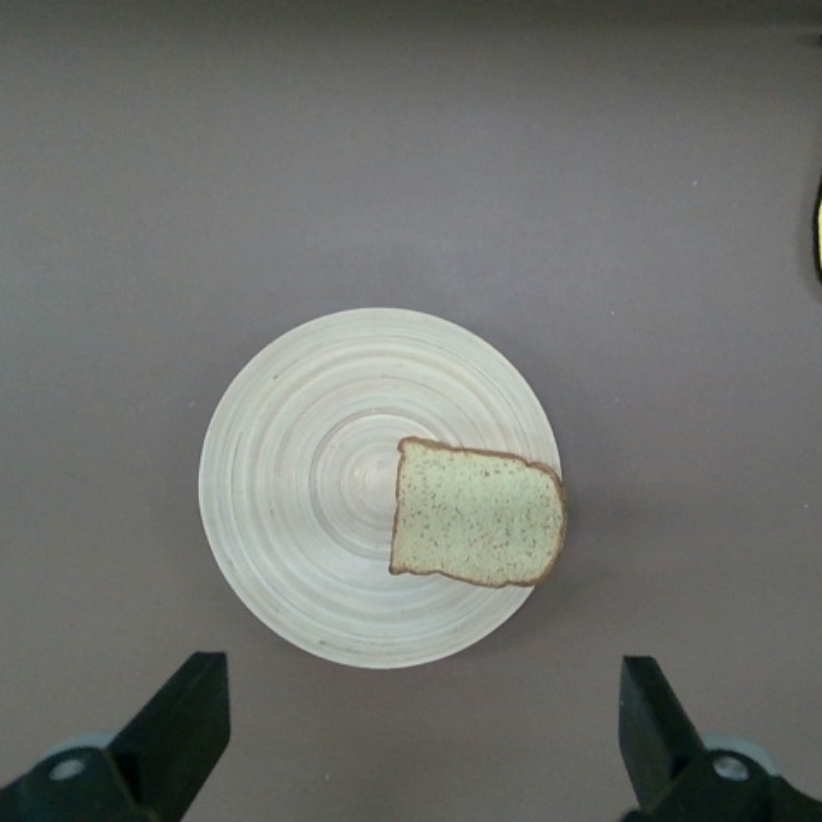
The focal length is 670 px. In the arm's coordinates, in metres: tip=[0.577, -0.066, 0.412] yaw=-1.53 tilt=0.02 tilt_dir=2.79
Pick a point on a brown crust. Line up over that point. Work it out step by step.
Brown crust: pixel (432, 444)
Going straight down, the gripper lands at: (461, 442)
Gap right in the picture ~ -0.024 m
Gap up in the picture ~ 0.000 m
Picture right, in the arm's axes = (cos(yaw), sin(yaw)) = (cos(-1.53), sin(-1.53)) = (0.041, -0.999)
Picture up, in the arm's axes = (-sin(yaw), cos(yaw)) = (0.999, 0.041)
Move = gap right * picture right + gap up * picture up = -0.024 * (0.041, -0.999) + 0.000 * (0.999, 0.041) = (-0.001, 0.024) m
Target = tip + move = (0.577, -0.066) + (-0.001, 0.024) = (0.576, -0.042) m
Length of the move = sqrt((-0.001)**2 + 0.024**2) = 0.024 m
Lined up before the move (within 0.02 m)? 0.024 >= 0.02, so no
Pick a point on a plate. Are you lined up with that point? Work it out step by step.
Plate: pixel (310, 423)
Going straight down, the gripper lands at: (461, 442)
Gap right in the picture ~ -0.127 m
Gap up in the picture ~ 0.018 m
Picture right, in the arm's axes = (cos(yaw), sin(yaw)) = (cos(-1.53), sin(-1.53)) = (0.041, -0.999)
Picture up, in the arm's axes = (-sin(yaw), cos(yaw)) = (0.999, 0.041)
Move = gap right * picture right + gap up * picture up = -0.127 * (0.041, -0.999) + 0.018 * (0.999, 0.041) = (0.013, 0.128) m
Target = tip + move = (0.577, -0.066) + (0.013, 0.128) = (0.590, 0.062) m
Length of the move = sqrt(0.013**2 + 0.128**2) = 0.129 m
Lined up (within 0.02 m)? 0.129 >= 0.02, so no
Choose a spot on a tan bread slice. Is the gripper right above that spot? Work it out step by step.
Tan bread slice: pixel (482, 514)
Going straight down, the gripper lands at: (461, 442)
Gap right in the picture ~ 0.016 m
Gap up in the picture ~ -0.056 m
Picture right, in the arm's axes = (cos(yaw), sin(yaw)) = (cos(-1.53), sin(-1.53)) = (0.041, -0.999)
Picture up, in the arm's axes = (-sin(yaw), cos(yaw)) = (0.999, 0.041)
Move = gap right * picture right + gap up * picture up = 0.016 * (0.041, -0.999) + (-0.056) * (0.999, 0.041) = (-0.055, -0.018) m
Target = tip + move = (0.577, -0.066) + (-0.055, -0.018) = (0.522, -0.084) m
Length of the move = sqrt((-0.055)**2 + (-0.018)**2) = 0.058 m
Lined up (within 0.02 m)? 0.058 >= 0.02, so no
